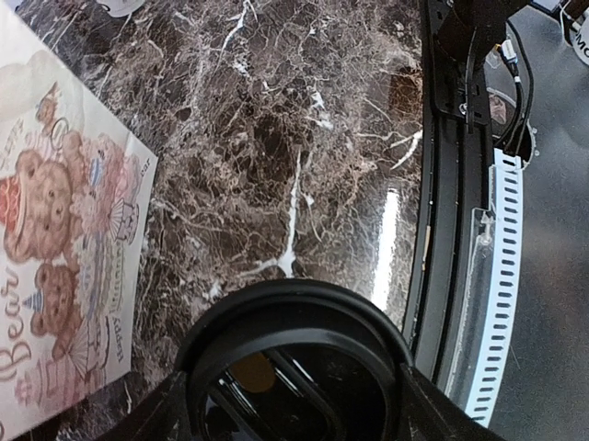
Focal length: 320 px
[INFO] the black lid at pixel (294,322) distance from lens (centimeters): 8.7
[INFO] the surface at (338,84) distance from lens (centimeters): 29.9
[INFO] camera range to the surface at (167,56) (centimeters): 30.9
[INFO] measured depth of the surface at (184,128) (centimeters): 29.2
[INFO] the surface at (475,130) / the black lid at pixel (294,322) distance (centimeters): 31.4
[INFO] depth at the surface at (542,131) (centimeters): 29.0
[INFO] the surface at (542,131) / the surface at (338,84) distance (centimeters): 26.5
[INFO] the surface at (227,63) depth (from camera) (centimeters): 30.5
